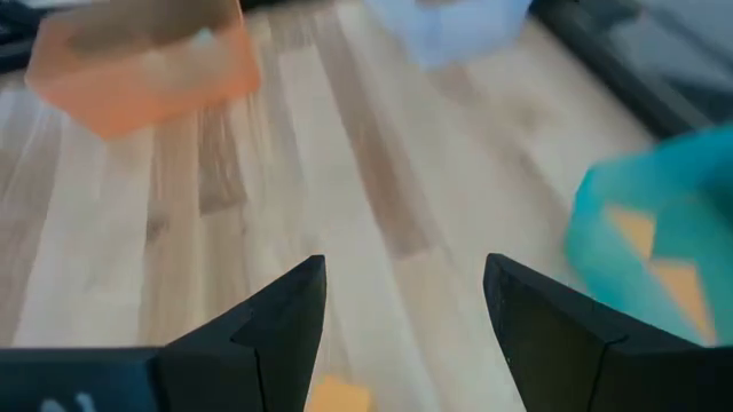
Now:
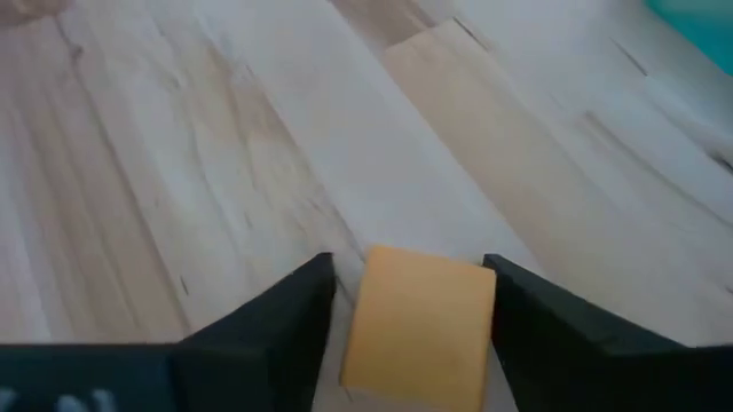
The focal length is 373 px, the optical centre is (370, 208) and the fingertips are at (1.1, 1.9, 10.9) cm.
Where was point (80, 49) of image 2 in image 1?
[246, 229]
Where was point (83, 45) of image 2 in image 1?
[248, 226]
